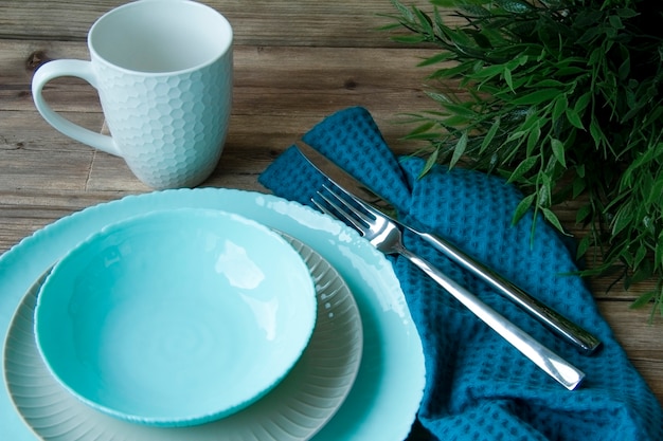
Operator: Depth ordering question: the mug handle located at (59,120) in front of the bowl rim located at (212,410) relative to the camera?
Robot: no
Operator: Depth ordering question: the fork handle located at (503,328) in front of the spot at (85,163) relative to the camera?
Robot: yes
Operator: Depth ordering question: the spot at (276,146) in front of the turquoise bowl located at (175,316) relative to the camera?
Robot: no
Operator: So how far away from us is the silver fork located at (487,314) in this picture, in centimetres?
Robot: 75.0 cm
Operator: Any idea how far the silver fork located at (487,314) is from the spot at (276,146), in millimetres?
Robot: 235 mm
